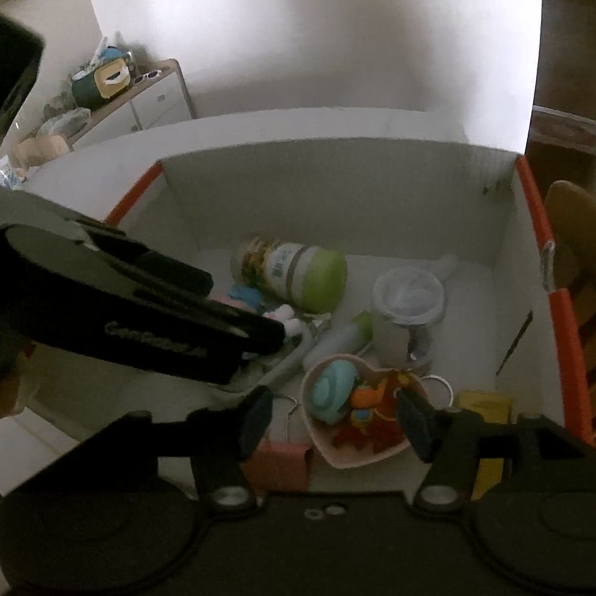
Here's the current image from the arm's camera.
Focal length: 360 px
What would you say the width of the teal toy at (332, 384) is? Tell me briefly. Answer: Roughly 19 mm.
What's the physical length of the teal toy at (332, 384)? Answer in a sentence. Answer: I'd guess 36 mm.
Please compute the straight-line distance between the pink heart-shaped dish at (358, 448) and the teal toy at (332, 384). Answer in a sentence. Answer: I'd say 37 mm.
